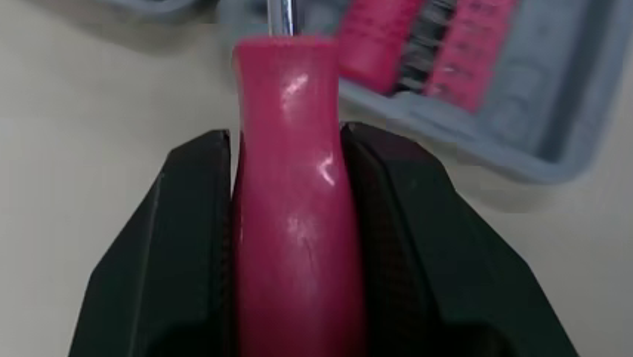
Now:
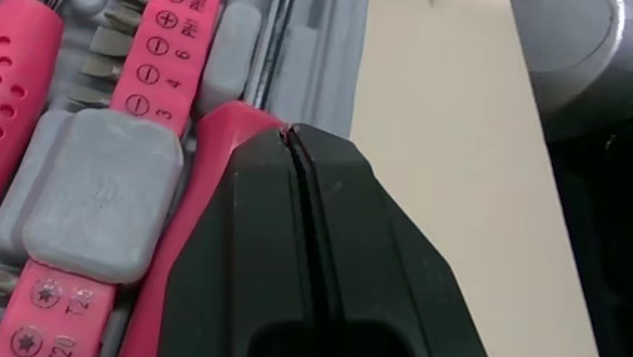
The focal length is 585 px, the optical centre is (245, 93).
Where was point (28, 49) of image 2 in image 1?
out of view
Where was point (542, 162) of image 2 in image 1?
out of view
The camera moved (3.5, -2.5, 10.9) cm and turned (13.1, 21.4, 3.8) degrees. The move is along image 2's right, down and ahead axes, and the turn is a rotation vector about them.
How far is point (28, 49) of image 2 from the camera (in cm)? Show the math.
Same point in image 1: out of view, so can't triangulate
Depth by eye ≈ 12.1 cm
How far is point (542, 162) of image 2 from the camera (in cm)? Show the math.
Same point in image 1: out of view, so can't triangulate
Depth by eye ≈ 16.7 cm
